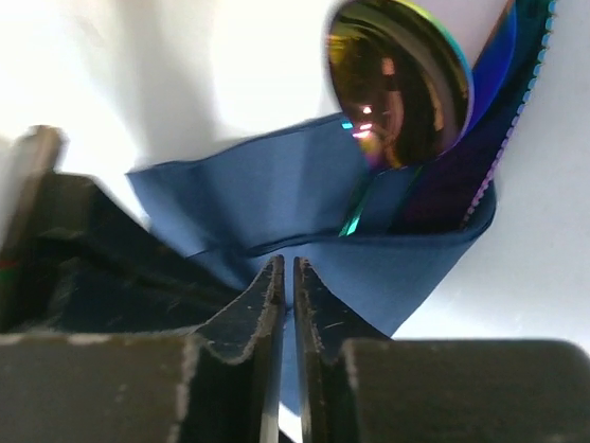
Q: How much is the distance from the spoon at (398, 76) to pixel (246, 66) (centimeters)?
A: ~6 cm
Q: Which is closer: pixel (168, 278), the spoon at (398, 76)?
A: Should be the spoon at (398, 76).
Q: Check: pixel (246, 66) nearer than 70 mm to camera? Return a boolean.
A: False
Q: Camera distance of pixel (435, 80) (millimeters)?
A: About 94 mm.
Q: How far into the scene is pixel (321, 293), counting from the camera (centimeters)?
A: It's 11 cm away.
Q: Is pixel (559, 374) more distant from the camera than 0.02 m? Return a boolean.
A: True
